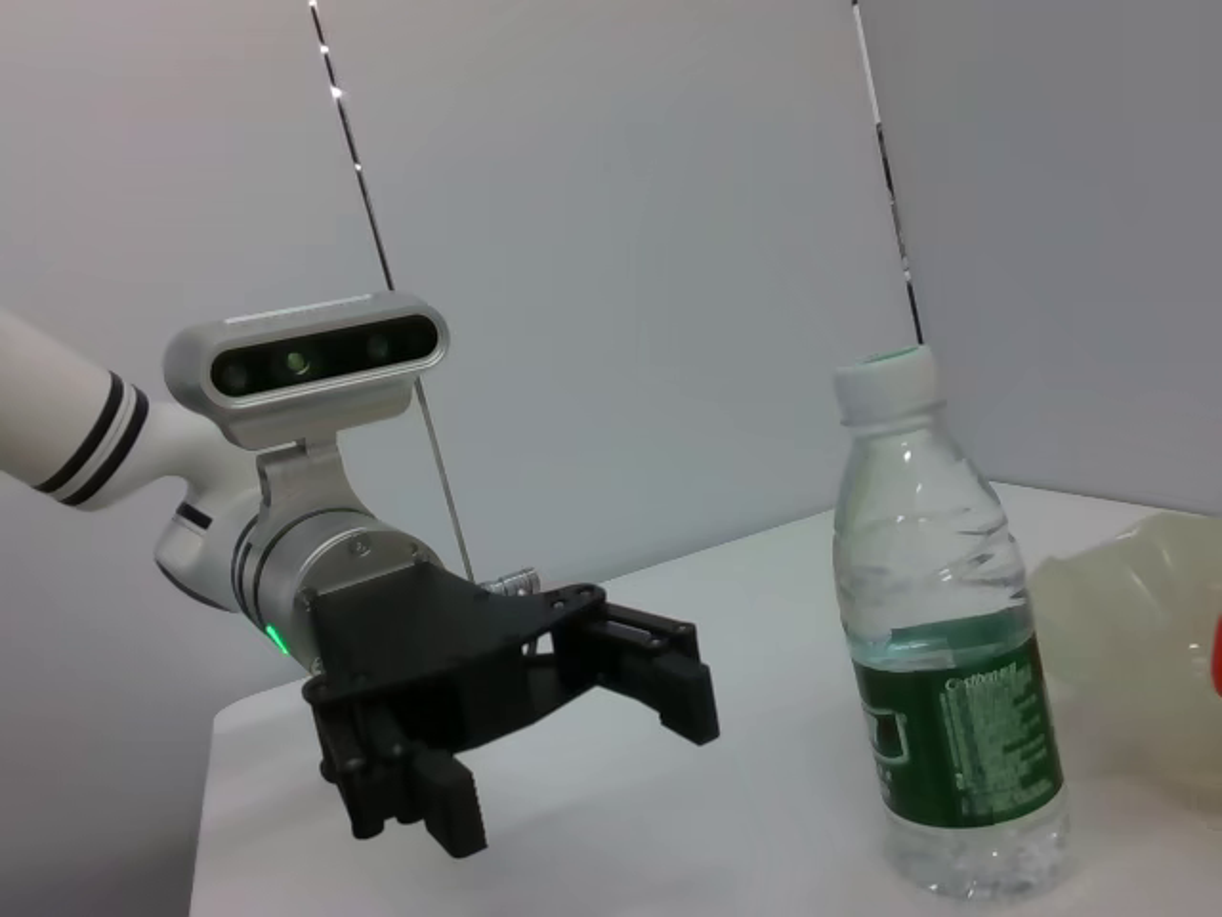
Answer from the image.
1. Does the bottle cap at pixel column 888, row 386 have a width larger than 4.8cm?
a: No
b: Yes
a
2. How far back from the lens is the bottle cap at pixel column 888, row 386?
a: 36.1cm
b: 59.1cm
a
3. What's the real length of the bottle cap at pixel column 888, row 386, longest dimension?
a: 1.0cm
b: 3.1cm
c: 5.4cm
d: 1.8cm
b
